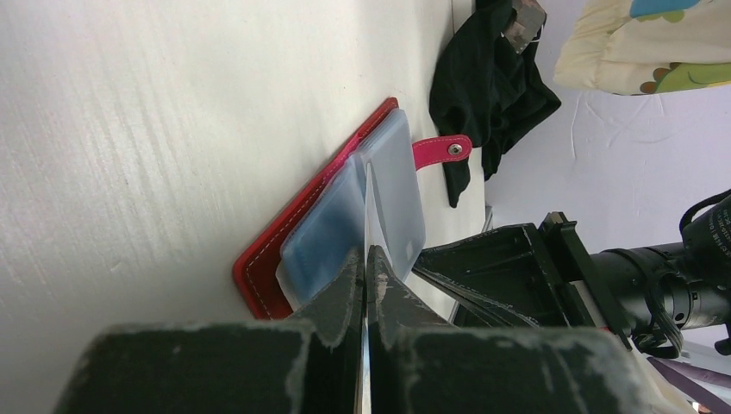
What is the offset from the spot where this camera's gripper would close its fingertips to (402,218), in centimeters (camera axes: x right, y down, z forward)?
(2.0, -1.2, 7.1)

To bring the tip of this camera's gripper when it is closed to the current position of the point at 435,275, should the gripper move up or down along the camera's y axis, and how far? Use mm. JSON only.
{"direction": "down", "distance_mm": 26}

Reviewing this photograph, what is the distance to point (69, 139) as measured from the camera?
7.6 centimetres

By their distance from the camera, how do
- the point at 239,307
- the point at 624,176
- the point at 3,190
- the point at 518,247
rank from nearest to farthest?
the point at 3,190 → the point at 239,307 → the point at 518,247 → the point at 624,176

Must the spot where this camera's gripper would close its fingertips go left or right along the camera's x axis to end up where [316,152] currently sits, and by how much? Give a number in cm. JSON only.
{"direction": "left", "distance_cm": 2.1}

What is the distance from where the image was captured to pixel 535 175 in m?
0.64

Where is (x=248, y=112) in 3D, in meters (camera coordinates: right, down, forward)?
(-0.040, -0.031, 0.122)

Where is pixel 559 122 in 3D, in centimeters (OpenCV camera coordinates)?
(30.3, -13.7, 59.6)

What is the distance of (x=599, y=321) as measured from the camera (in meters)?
0.20

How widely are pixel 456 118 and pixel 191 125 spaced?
0.869ft

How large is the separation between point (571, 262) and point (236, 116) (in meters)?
0.20

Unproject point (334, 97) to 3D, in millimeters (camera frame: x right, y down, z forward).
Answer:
(-17, -51, 171)

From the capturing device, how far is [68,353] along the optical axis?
7.6 centimetres

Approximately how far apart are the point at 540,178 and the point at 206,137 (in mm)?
633

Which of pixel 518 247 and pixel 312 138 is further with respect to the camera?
pixel 518 247

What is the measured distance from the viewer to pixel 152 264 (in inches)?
3.64

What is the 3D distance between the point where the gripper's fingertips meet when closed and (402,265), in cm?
7.7

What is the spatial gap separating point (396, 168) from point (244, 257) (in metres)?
0.11

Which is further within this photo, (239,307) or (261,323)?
(239,307)

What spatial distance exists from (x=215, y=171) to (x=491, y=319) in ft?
0.64

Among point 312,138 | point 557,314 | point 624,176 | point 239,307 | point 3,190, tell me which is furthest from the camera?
point 624,176

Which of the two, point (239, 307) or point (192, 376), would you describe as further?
point (239, 307)

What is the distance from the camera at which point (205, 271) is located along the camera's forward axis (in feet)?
0.35

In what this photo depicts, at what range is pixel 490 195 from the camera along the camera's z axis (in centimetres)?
69.0

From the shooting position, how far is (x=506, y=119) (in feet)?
1.74

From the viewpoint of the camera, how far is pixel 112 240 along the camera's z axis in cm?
8.4

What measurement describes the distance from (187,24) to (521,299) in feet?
0.72
